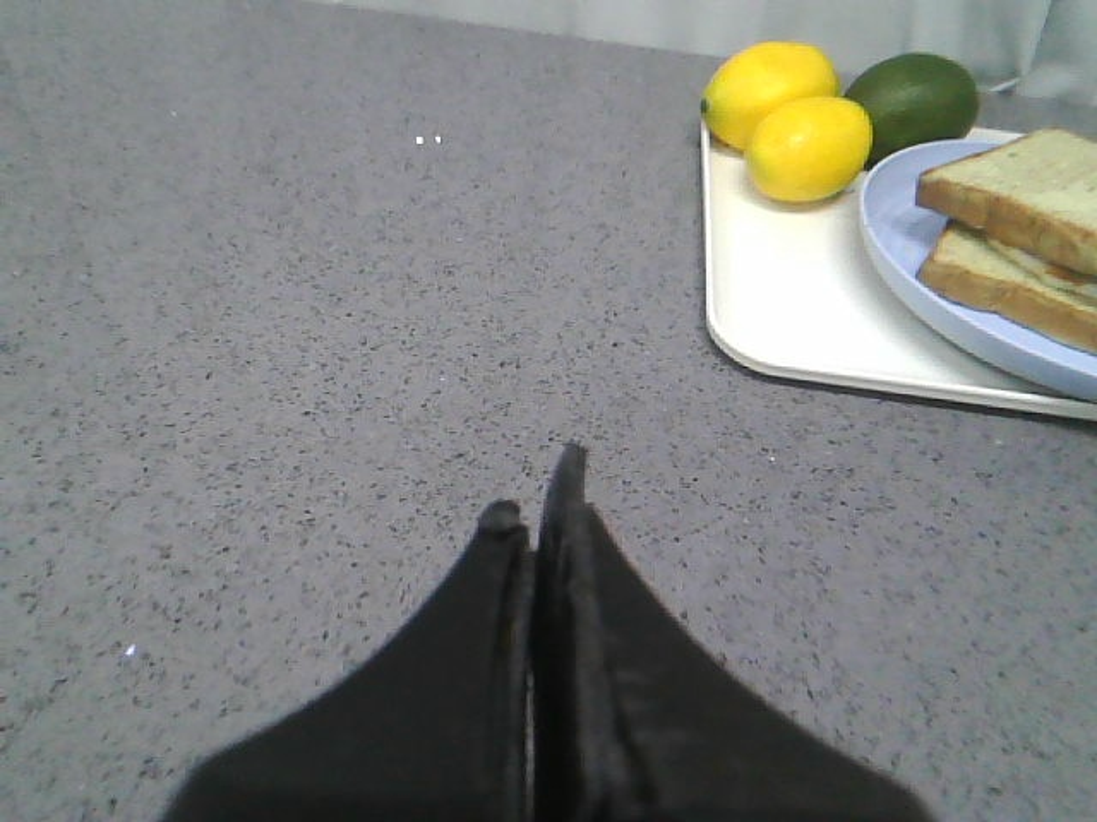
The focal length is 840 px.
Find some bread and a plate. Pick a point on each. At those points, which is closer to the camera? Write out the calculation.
Bread: at (972, 273), depth ≈ 42.5 cm
Plate: at (900, 232), depth ≈ 48.6 cm
Depths: 42.5 < 48.6
Closer to the camera: bread
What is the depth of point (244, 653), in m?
0.28
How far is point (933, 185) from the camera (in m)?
0.45
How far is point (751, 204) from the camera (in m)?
0.51
